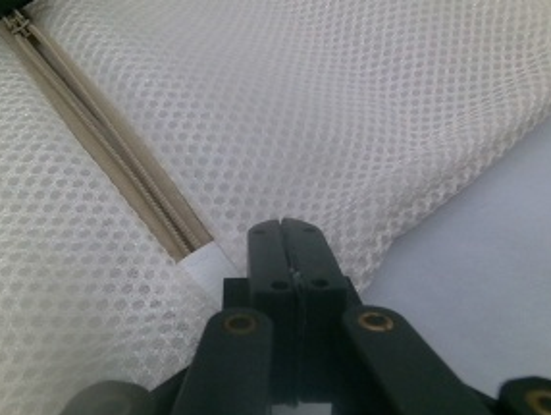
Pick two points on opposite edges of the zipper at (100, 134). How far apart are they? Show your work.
Physical size ~ 1.3 cm
Edges: (85, 146), (122, 117)
Apparent size = sqrt((122 - 85)**2 + (146 - 117)**2) = 47 px
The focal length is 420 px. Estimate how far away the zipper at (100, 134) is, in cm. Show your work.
Distance = focal length * physical size / apparent size = 420 * 1.3 / 47 = 11.6 cm
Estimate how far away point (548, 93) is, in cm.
13.4
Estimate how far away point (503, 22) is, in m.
0.159
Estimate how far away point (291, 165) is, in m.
0.114
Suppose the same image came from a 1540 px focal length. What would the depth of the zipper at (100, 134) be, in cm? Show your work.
Distance = focal length * physical size / apparent size = 1540 * 1.3 / 47 = 42.6 cm
